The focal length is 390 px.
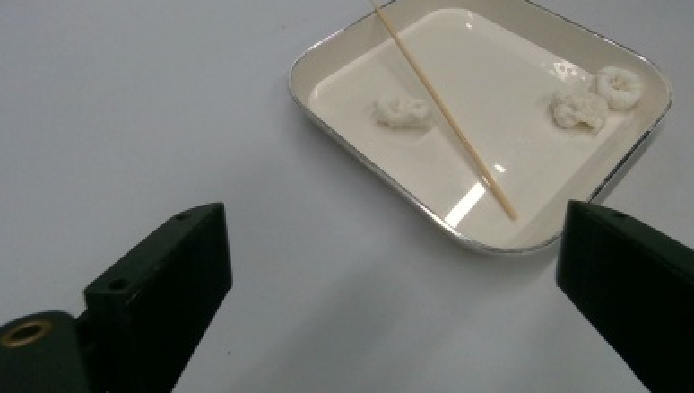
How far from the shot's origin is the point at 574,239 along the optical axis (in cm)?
8.8

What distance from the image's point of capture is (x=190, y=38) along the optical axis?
245 mm

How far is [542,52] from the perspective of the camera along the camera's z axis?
0.225 metres

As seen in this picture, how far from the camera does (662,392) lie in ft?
0.221

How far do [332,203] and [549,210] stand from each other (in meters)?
0.096

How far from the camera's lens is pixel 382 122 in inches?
7.85

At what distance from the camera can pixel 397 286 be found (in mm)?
156

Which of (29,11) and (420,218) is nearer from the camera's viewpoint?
(420,218)

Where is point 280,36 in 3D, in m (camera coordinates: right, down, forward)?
(-0.041, -0.100, 0.244)

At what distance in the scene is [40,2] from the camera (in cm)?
27.1

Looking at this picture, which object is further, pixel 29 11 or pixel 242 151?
pixel 29 11

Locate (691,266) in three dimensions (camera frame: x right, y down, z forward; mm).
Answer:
(58, 12, 64)

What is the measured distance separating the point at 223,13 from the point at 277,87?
0.083 meters

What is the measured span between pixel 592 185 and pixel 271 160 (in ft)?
0.490

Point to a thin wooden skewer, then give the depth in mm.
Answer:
(442, 108), 202 mm

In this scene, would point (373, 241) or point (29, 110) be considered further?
point (29, 110)

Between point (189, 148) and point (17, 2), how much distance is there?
19.7cm

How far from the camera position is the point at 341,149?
19.4 cm
